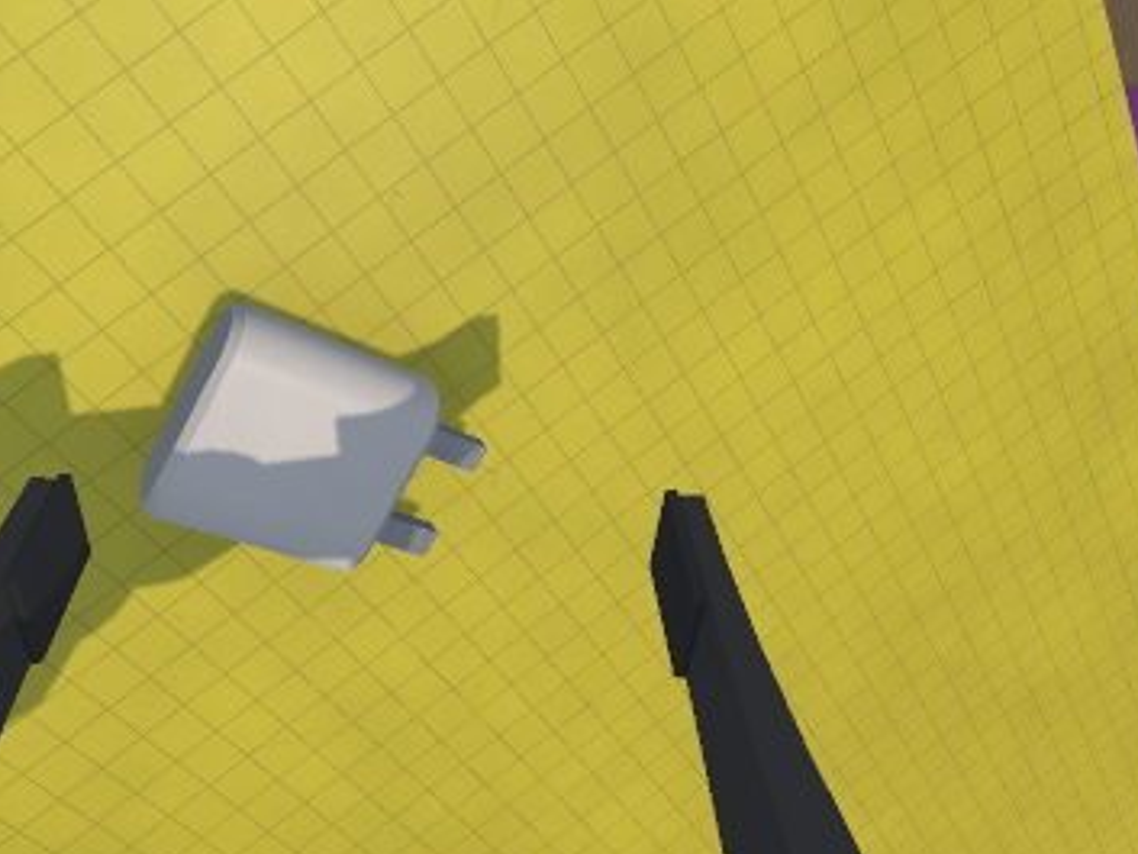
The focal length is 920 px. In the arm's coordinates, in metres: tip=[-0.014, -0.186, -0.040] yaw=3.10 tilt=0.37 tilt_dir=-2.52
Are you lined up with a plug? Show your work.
Plug: pixel (298, 446)
Spot straight below the gripper: (330, 415)
Gap right in the image ≈ -0.007 m
Gap up in the image ≈ -0.006 m
Image right, in the arm's axes = (cos(yaw), sin(yaw)) = (cos(3.10), sin(3.10)) = (-0.999, 0.042)
Image up, in the arm's axes = (-sin(yaw), cos(yaw)) = (-0.042, -0.999)
Move = gap right × image right + gap up × image up = -0.007 × (-0.999, 0.042) + (-0.006) × (-0.042, -0.999) = (0.007, 0.006) m
New position = tip + move = (-0.014, -0.186) + (0.007, 0.006) = (-0.007, -0.180) m
Length of the move = √(0.007² + 0.006²) = 0.009 m
Lined up (within 0.02 m)? 0.009 < 0.02, so yes
